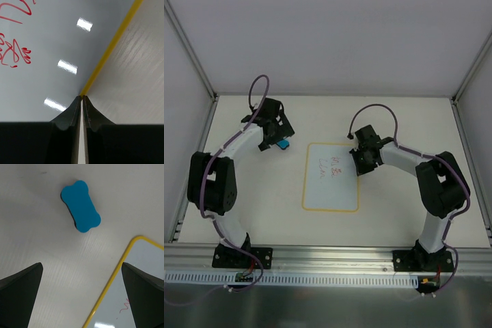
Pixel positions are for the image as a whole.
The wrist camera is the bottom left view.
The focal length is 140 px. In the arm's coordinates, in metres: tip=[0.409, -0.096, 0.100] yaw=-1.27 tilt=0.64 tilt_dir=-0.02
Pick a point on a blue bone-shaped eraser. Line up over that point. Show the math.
Blue bone-shaped eraser: pixel (81, 205)
Where the gripper would land: (70, 245)
Offset right in the image ≈ 0.015 m
Offset up in the image ≈ 0.063 m
Image right, in the arm's axes = (cos(yaw), sin(yaw)) = (cos(-1.27), sin(-1.27)) = (0.296, -0.955)
Image up, in the arm's axes = (-sin(yaw), cos(yaw)) = (0.955, 0.296)
Move = offset right * image right + offset up * image up = 0.015 * (0.296, -0.955) + 0.063 * (0.955, 0.296) = (0.065, 0.004) m
Target = tip + move = (0.409, -0.096) + (0.065, 0.004) = (0.474, -0.092) m
Length of the move = sqrt(0.065^2 + 0.004^2) = 0.065 m
Lined up already (within 0.02 m)? 0.065 >= 0.02, so no
